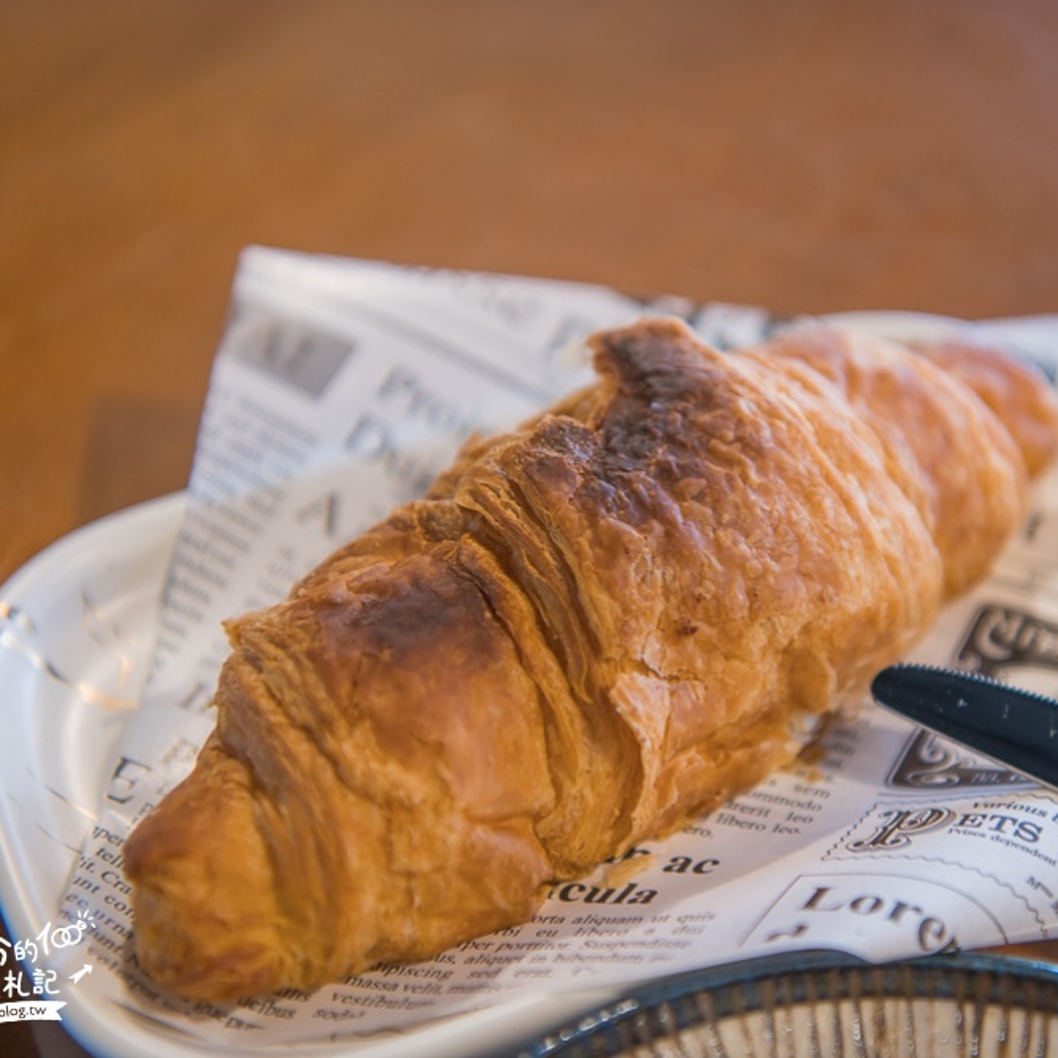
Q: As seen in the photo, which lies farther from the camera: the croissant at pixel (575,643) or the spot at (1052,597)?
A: the spot at (1052,597)
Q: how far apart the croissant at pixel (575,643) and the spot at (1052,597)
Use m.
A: 0.09 meters
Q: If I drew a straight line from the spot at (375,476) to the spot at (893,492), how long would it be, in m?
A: 0.09 meters
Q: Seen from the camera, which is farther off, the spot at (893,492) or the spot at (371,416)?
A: the spot at (371,416)
